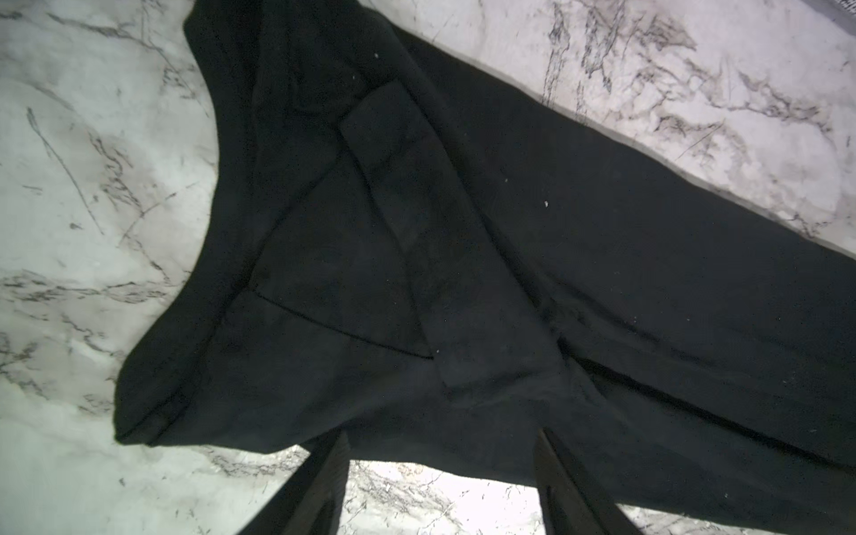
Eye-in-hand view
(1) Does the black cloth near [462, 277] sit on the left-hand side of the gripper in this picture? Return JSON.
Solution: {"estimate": false}
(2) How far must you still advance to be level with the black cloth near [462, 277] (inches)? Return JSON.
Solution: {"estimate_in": 3.4}
